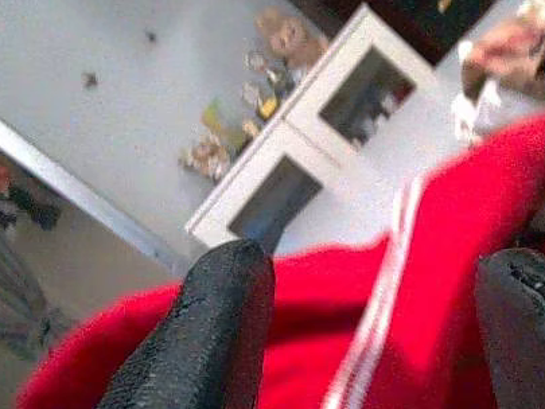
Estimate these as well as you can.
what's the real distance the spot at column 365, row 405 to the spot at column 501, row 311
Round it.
0.04 m
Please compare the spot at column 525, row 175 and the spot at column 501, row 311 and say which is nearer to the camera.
the spot at column 501, row 311
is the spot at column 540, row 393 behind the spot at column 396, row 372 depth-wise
nope
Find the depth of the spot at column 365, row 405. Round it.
0.11 m
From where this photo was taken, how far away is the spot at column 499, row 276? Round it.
0.08 m
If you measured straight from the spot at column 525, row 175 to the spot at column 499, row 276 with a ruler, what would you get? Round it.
0.06 m
